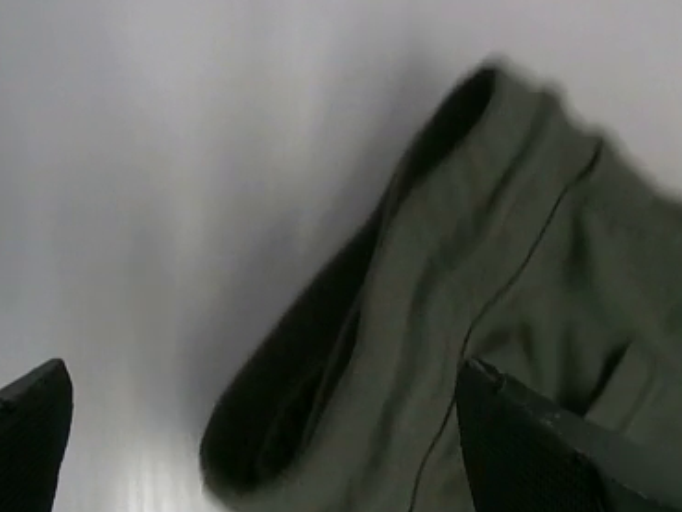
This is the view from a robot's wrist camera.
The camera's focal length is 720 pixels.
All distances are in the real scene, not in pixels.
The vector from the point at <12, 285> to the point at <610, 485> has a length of 7.5 in.
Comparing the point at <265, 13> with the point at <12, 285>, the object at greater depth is the point at <265, 13>.
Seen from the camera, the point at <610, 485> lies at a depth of 3.4 in.
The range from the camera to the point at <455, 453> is 9.4 in.
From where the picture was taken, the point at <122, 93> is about 9.3 in away.
